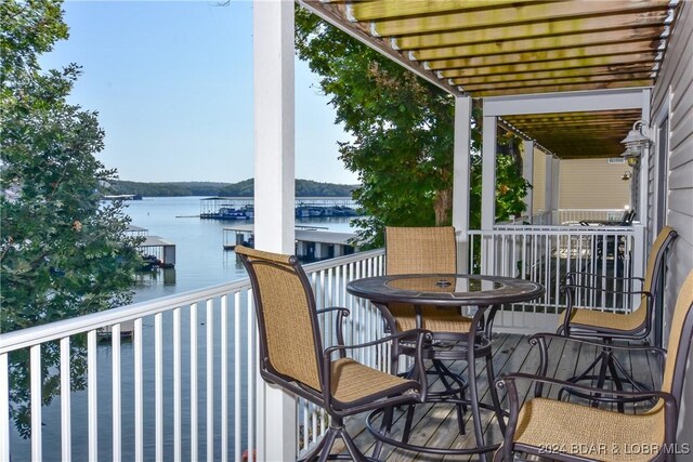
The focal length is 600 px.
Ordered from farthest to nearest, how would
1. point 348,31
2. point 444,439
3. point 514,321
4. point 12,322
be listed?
point 12,322 → point 514,321 → point 348,31 → point 444,439

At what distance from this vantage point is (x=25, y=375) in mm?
11945

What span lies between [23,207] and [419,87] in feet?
26.7

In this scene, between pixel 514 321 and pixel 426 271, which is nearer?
pixel 426 271

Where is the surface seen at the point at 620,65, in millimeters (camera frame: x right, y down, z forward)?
(2371, -1431, 5207)

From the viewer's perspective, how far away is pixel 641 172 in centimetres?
619

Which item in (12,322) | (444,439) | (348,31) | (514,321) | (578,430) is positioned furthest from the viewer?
(12,322)

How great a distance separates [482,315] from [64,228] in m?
11.3

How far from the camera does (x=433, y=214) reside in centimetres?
1147

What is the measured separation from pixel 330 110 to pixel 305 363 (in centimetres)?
991

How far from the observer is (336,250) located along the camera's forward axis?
25844mm

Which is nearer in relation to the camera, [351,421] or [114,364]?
[114,364]

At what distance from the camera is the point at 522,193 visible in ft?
33.4

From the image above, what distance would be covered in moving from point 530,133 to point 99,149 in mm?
9697

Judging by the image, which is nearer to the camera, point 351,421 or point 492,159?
point 351,421

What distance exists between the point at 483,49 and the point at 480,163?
21.2ft

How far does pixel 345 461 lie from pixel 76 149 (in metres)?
12.2

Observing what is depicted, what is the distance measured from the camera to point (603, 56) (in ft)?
16.0

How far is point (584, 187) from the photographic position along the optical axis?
19.6m

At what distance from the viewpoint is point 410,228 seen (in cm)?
420

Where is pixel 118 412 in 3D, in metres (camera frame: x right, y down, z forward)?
(-0.80, 0.64, 2.12)

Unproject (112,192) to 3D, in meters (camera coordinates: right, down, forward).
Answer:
(-5.40, -0.90, 13.88)

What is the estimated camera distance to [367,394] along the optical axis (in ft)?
7.60
